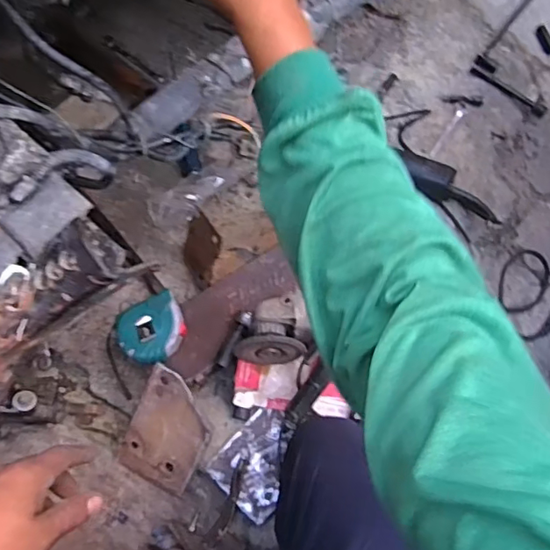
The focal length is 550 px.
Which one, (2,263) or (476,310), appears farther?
(2,263)

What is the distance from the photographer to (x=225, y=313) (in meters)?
0.839

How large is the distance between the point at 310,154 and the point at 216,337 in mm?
513

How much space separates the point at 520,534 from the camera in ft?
0.655

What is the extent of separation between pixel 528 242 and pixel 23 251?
0.817 metres

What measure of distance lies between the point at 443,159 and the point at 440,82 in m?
0.187

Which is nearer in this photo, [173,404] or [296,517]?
[296,517]

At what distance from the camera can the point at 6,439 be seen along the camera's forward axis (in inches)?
33.90

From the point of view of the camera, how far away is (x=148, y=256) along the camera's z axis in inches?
37.07

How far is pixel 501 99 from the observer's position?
103.2cm

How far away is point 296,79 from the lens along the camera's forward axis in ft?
1.159

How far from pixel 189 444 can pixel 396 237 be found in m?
0.580

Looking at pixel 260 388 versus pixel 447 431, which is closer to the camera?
pixel 447 431

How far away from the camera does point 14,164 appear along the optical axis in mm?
477

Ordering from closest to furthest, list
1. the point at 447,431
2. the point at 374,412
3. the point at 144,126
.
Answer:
1. the point at 447,431
2. the point at 374,412
3. the point at 144,126

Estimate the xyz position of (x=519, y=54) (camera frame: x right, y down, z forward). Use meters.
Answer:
(0.515, -0.462, 1.094)

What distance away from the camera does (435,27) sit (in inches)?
43.10

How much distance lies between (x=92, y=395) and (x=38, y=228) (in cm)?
50.3

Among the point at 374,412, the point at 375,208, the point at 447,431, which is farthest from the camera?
the point at 375,208

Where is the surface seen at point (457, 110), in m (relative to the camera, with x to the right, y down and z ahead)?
(0.353, -0.316, 1.018)

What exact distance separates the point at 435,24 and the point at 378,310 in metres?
0.973

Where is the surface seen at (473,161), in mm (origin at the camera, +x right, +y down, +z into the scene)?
(373, -212, 985)

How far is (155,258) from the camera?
939mm
